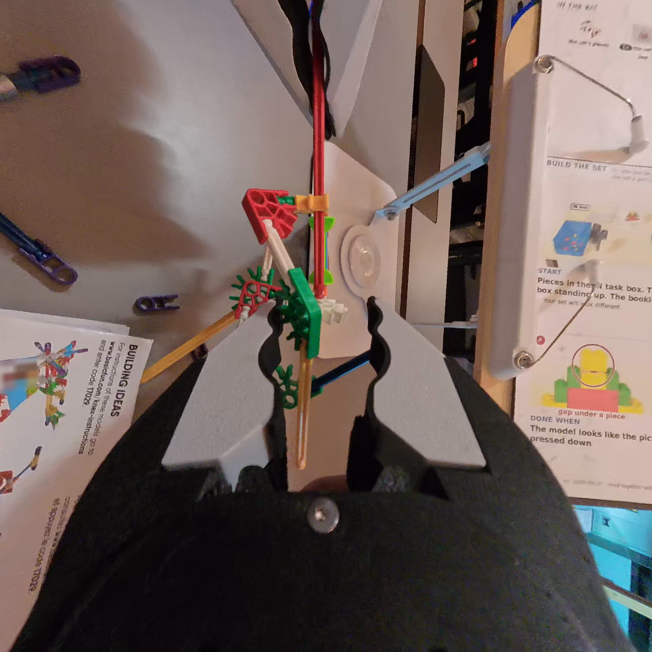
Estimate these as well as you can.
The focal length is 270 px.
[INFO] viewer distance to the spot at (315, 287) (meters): 0.147
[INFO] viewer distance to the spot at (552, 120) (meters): 0.194
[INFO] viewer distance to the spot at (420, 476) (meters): 0.065
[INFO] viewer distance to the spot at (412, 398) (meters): 0.077
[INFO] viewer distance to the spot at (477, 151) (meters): 0.224
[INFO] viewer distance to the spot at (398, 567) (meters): 0.043
